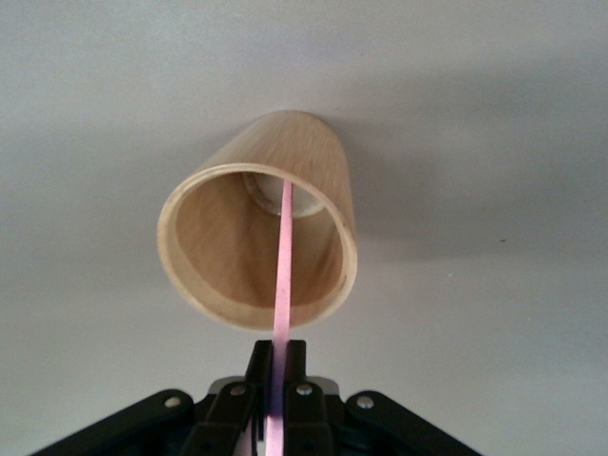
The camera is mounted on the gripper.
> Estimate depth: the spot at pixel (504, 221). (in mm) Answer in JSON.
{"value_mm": 273}
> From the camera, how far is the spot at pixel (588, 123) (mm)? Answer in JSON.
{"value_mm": 239}
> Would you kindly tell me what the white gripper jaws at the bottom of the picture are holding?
The gripper jaws are actually black, and they are holding a thin pink stick.
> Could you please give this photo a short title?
Pink stick and wooden cup
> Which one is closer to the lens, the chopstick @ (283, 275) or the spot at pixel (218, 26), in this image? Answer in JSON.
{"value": "chopstick @ (283, 275)"}
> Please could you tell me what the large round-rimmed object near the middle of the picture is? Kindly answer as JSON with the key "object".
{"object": "wood-grain cup"}
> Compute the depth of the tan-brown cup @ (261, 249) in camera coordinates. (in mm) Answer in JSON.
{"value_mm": 225}
